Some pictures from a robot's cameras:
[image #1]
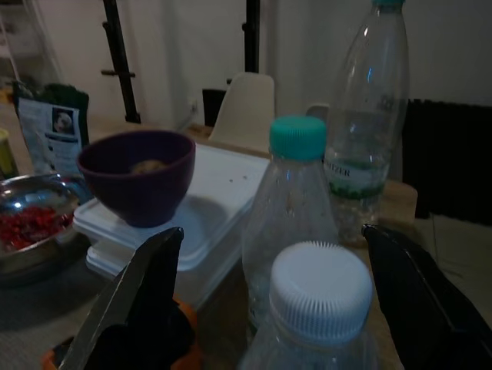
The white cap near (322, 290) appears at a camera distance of 8 cm.
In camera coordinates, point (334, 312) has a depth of 8 cm.
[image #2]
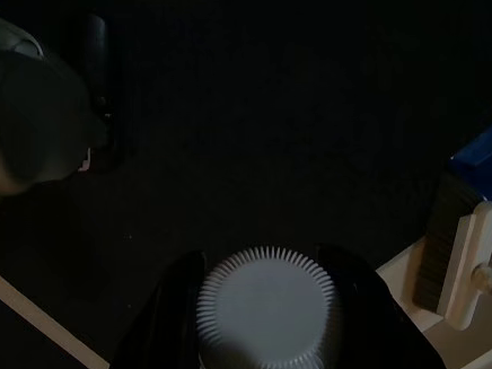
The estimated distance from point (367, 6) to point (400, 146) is 19 cm.
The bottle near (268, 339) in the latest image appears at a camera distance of 8 cm.
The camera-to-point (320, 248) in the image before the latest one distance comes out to 10 cm.
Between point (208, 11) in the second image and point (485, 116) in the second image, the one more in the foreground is point (208, 11) in the second image.
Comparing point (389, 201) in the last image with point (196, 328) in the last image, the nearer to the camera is point (196, 328) in the last image.
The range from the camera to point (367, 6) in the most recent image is 58 cm.
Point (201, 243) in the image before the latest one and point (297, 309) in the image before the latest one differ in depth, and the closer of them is point (297, 309) in the image before the latest one.
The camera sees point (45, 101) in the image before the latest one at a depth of 40 cm.
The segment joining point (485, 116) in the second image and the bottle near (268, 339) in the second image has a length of 66 cm.
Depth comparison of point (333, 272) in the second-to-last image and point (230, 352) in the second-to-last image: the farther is point (230, 352) in the second-to-last image.
